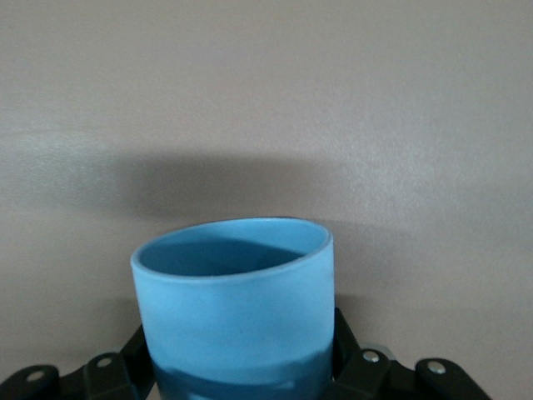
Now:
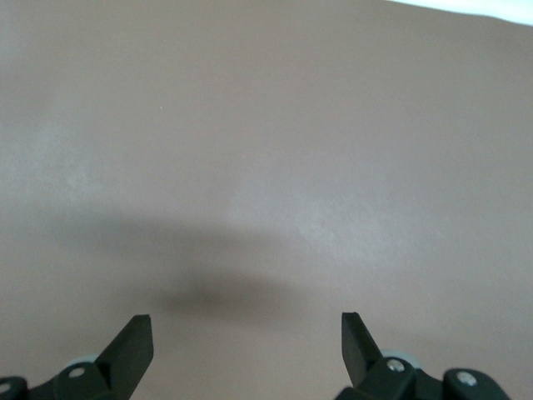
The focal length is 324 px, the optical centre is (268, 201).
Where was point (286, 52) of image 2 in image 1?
out of view
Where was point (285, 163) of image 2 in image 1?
[219, 116]
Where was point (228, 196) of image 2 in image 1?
[118, 191]
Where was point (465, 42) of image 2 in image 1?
out of view
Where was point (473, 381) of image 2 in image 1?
on the gripper
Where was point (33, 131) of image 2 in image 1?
out of view
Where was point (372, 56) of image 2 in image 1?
out of view
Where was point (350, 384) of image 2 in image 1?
on the gripper
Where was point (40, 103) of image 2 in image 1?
out of view
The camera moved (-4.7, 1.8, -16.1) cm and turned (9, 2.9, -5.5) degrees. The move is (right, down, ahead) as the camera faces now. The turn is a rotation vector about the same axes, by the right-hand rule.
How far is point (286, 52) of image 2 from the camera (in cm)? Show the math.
Match in image 1: out of view, so can't triangulate
Estimated depth ≈ 34.1 cm
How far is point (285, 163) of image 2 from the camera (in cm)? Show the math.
Match in image 1: (219, 116)
Lens distortion: small
Corrected for the turn = (219, 116) rotated by (-9, -2.9, 5.5) degrees = (210, 163)
Disparity in x = 210 - 285 = -75 px
Pixels from centre = 210 - 268 = -58 px
Depth = (focal length · move right - pixels from centre · move ahead) / disparity = (324 · (-4.7) - (-58) · (-16.1)) / (-75) = (-1522.8 - 933.8) / (-75) = -2456.6 / (-75) = 32.8 cm
